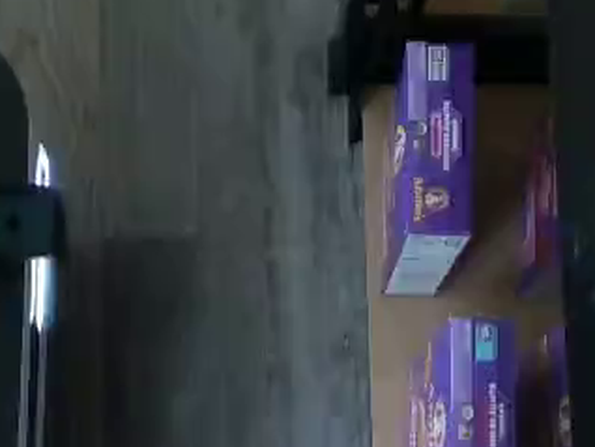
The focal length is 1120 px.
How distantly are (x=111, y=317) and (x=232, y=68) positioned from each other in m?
0.260

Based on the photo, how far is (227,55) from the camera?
3.558ft

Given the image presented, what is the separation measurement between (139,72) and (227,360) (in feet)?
0.931

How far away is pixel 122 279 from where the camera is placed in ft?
3.390

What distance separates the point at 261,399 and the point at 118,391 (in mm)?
127

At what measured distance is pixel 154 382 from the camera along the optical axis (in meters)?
1.011

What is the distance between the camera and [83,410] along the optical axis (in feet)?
3.301

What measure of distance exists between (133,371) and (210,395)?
2.84 inches

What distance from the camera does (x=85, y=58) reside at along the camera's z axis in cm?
108.3

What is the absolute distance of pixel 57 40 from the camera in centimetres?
108.7

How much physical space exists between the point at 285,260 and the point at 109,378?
0.626ft

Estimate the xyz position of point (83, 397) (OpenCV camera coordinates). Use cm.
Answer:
(-19.1, 15.5, 100.9)

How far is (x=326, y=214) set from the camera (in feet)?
3.435

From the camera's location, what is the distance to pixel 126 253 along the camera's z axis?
1039mm

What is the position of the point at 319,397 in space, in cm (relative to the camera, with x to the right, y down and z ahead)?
(1.9, 15.6, 100.6)

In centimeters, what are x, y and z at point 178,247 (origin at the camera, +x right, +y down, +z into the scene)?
(-10.9, 2.2, 104.0)

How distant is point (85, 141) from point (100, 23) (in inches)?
4.53

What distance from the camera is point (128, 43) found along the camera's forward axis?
3.565 feet
